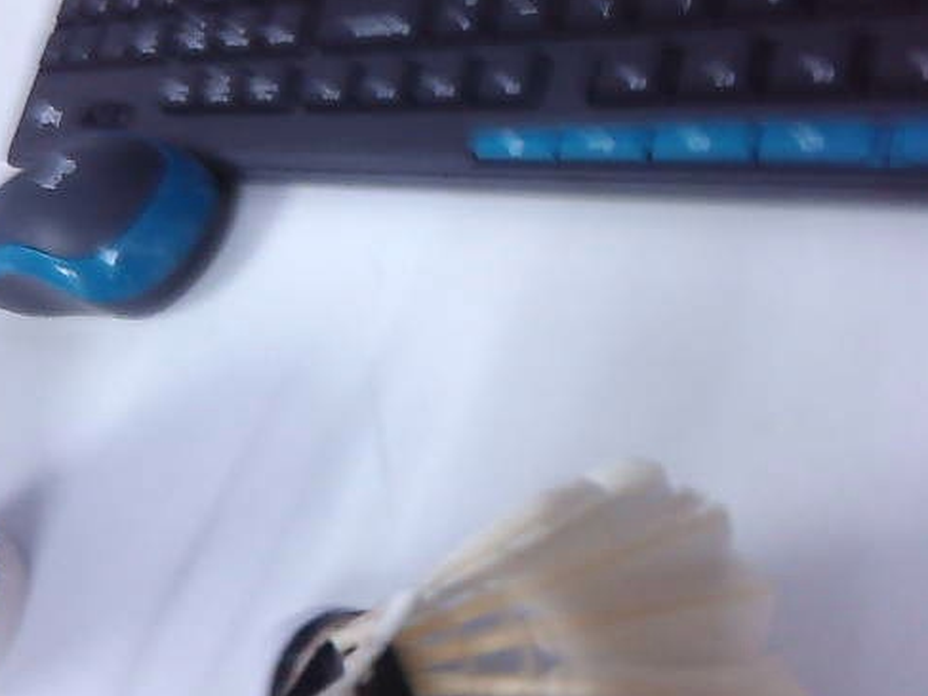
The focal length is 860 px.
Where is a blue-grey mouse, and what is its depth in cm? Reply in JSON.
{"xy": [100, 229], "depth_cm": 23.9}
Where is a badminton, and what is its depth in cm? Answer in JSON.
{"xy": [605, 635], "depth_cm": 12.9}
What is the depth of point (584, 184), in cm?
20.6
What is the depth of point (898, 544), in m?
0.14
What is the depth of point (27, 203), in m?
0.25
